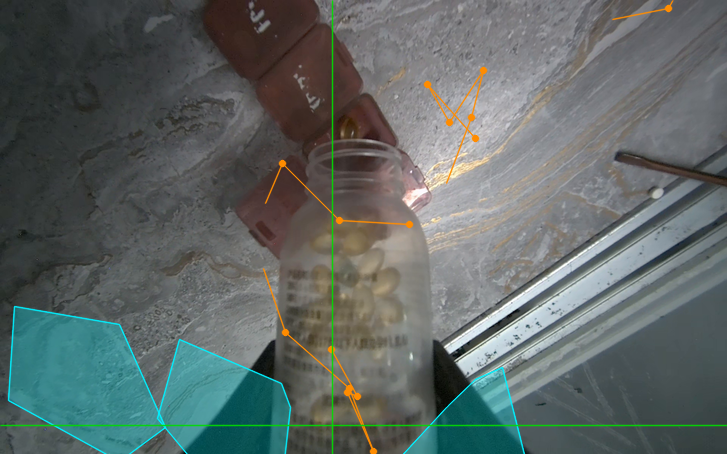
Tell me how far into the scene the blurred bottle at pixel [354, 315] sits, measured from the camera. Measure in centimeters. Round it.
7

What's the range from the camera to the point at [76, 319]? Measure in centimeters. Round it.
17

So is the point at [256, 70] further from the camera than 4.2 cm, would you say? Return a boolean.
true

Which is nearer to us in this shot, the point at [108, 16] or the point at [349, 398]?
point at [349, 398]

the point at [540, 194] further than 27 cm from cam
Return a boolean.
false

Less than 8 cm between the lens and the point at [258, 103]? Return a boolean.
false

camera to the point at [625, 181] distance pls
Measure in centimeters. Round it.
15

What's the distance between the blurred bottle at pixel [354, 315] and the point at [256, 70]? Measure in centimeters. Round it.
9

